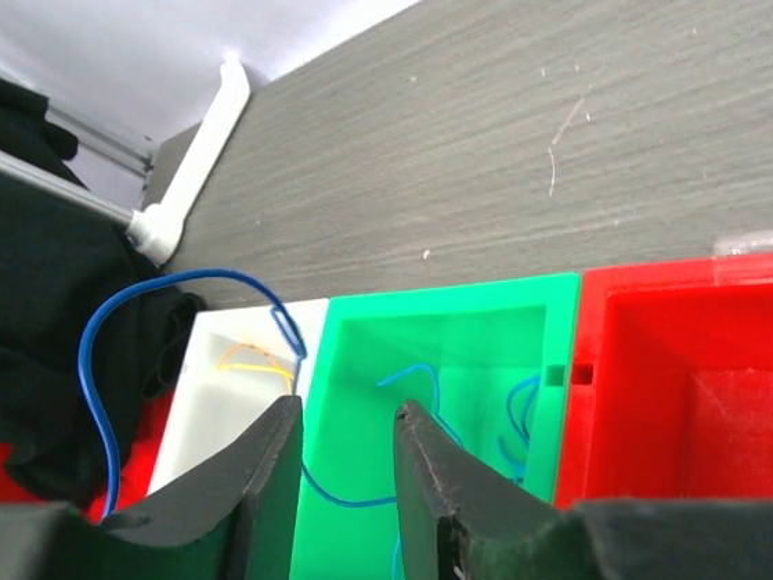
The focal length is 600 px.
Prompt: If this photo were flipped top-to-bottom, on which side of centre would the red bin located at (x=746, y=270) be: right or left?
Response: right

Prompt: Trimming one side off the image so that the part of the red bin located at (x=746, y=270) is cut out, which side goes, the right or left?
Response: right

